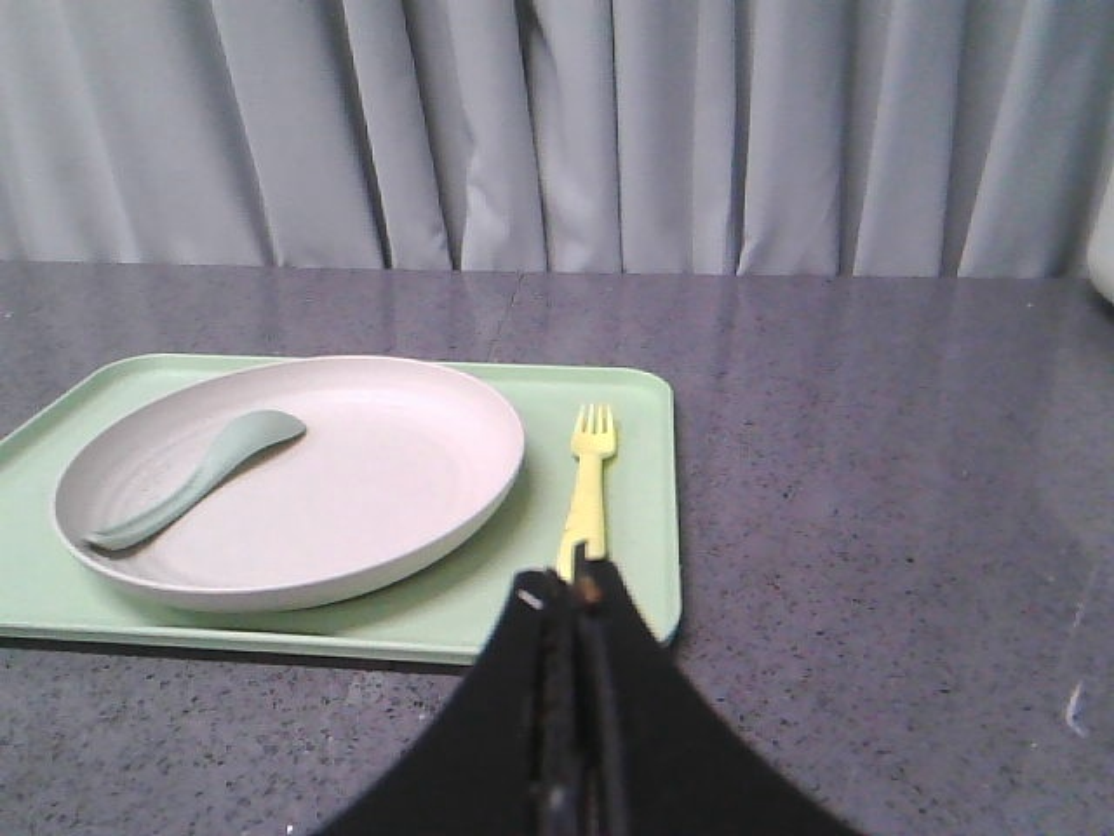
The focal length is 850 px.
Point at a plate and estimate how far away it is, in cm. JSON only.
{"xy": [404, 462], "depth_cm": 47.6}
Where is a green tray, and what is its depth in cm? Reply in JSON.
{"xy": [436, 617], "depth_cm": 36.7}
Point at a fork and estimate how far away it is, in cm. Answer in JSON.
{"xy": [594, 443], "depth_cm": 48.9}
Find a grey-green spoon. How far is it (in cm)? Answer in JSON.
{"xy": [249, 434], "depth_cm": 47.9}
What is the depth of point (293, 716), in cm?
32.2
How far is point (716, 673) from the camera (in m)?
0.337
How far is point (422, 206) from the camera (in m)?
0.777
